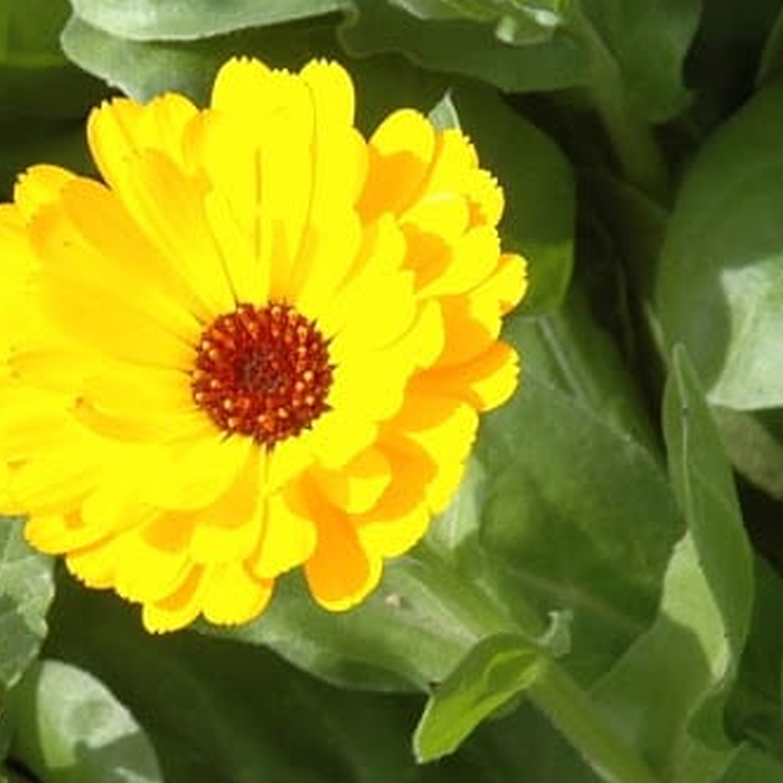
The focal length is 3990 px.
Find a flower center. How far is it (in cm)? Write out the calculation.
Position in the image: (262, 371)
Endpoints: (194, 357), (329, 387)
Span in the image = sqrt((329 - 194)**2 + (387 - 357)**2) = 138 px
True span ~ 1.4 cm
Depth = focal length * true span / span in the image = 3990 * 1.4 / 138 = 40.5 cm
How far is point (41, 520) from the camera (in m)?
0.40
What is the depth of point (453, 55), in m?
0.47
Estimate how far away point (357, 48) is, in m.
0.47
